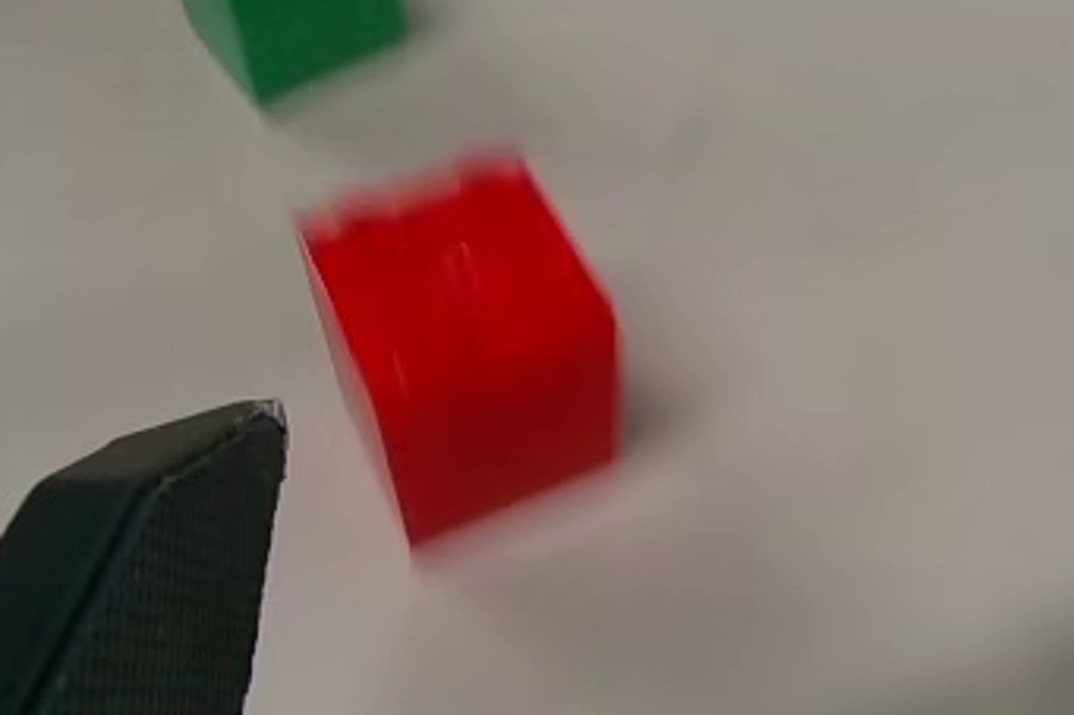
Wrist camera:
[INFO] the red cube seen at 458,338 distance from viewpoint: 15.1 cm
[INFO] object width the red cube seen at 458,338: 3.3 cm
